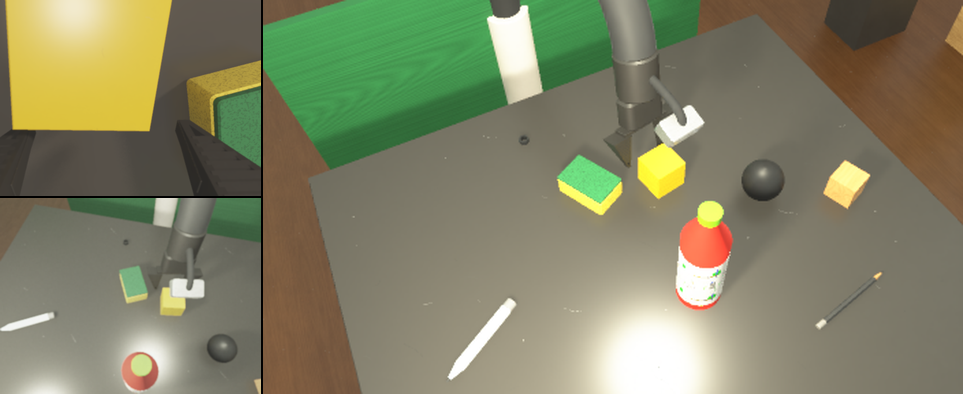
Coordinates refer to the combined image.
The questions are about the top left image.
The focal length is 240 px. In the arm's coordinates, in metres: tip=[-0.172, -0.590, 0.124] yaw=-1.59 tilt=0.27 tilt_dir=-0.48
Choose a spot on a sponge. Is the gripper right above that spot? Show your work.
Sponge: pixel (243, 110)
Where the gripper would land: (97, 94)
Offset right in the picture ≈ 0.070 m
Offset up in the picture ≈ 0.001 m
Picture right, in the arm's axes = (cos(yaw), sin(yaw)) = (cos(-1.59), sin(-1.59)) = (-0.019, -1.000)
Picture up, in the arm's axes = (-sin(yaw), cos(yaw)) = (1.000, -0.019)
Move = offset right × picture right + offset up × picture up = 0.070 × (-0.019, -1.000) + 0.001 × (1.000, -0.019) = (0.000, -0.070) m
New position = tip + move = (-0.172, -0.590) + (0.000, -0.070) = (-0.172, -0.660) m
Length of the move = √(0.000² + (-0.070)²) = 0.070 m
Lined up (within 0.02 m)? 0.070 ≥ 0.02, so no
